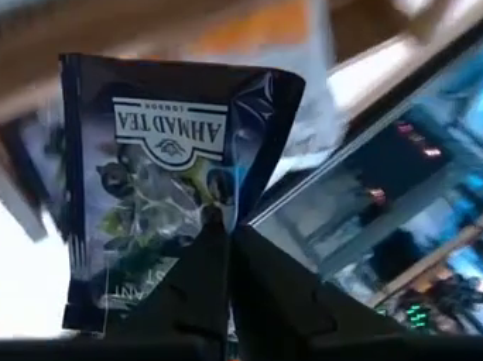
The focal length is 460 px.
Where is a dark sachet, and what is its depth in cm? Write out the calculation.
Location: (177, 126)
Endpoints: (68, 192), (261, 192)
Size in pixels = 261 − 68 = 193 px
Physical size ≈ 4.9 cm
Depth = focal length × physical size ÷ size in pixels = 460 × 4.9 ÷ 193 = 11.7 cm
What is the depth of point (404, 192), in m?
2.526
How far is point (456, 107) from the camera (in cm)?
304.4
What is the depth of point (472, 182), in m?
2.709
